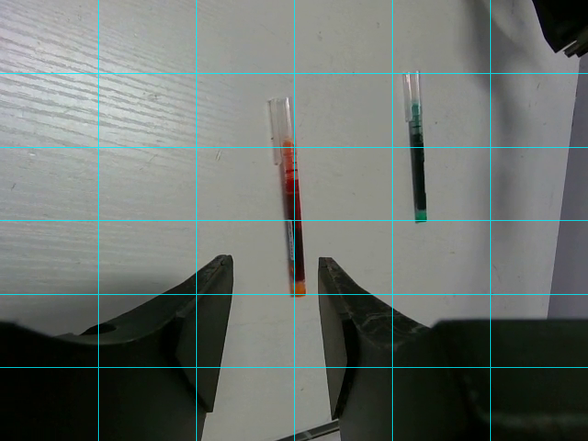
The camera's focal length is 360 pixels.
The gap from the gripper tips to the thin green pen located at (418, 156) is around 244 mm.
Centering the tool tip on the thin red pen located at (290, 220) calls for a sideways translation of 7 mm right.
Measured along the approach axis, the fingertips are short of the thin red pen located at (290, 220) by 82 mm.
